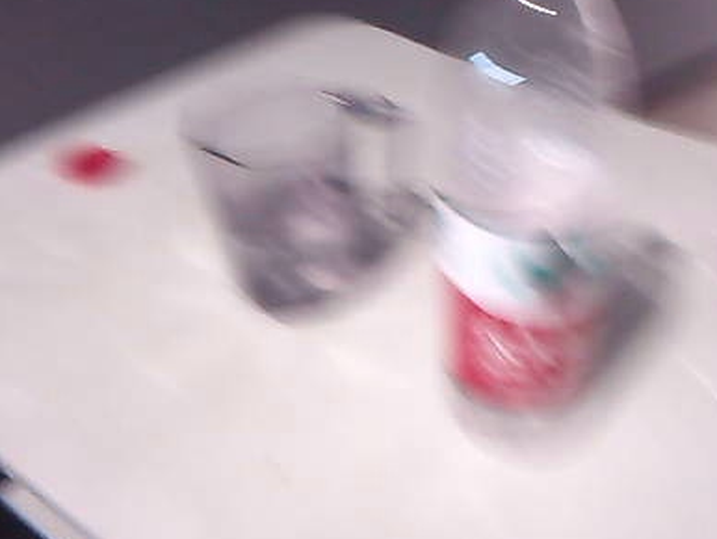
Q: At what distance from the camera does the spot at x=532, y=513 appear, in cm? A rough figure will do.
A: 35
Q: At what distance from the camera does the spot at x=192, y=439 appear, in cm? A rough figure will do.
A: 40
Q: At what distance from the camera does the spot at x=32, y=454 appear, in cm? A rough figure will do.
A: 40
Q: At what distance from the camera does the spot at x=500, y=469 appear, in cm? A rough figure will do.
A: 36
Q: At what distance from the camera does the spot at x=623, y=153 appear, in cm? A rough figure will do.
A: 56
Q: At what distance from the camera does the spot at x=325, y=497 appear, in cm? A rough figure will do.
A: 36
